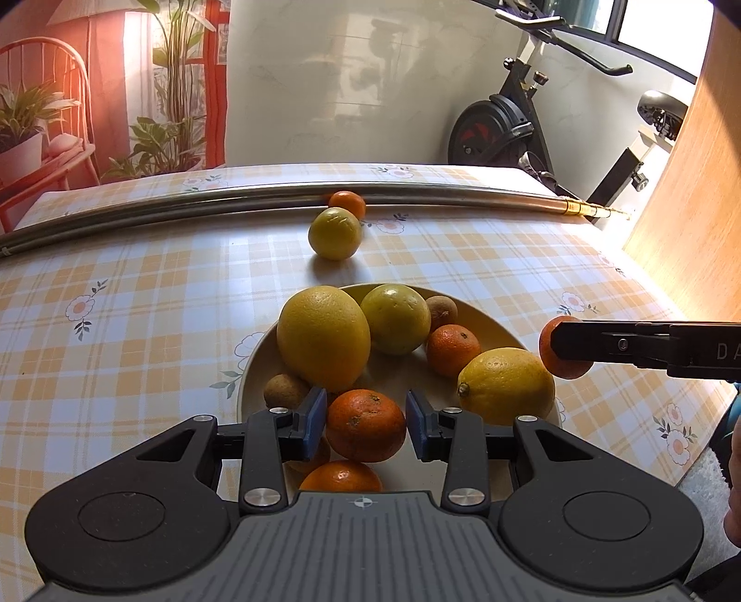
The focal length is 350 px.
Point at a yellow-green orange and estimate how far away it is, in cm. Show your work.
Position in the image: (335, 233)
Opposite edges: (316, 253), (354, 216)
Apparent size = √((354 − 316)² + (253 − 216)²) = 53 px
True size ≈ 4.6 cm
Distance = focal length × true size / apparent size = 350 × 4.6 / 53 = 30.4 cm
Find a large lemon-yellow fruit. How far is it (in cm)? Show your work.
Position in the image: (323, 333)
Opposite edges: (280, 314), (367, 358)
Apparent size = √((367 − 280)² + (358 − 314)²) = 97 px
True size ≈ 5.4 cm
Distance = focal length × true size / apparent size = 350 × 5.4 / 97 = 19.5 cm
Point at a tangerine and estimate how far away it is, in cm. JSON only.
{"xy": [366, 427], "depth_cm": 12.8}
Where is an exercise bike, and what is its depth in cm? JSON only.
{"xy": [498, 132], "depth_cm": 110.7}
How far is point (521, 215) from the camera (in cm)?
44.9
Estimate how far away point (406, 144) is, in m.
1.476
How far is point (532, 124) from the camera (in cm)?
96.8
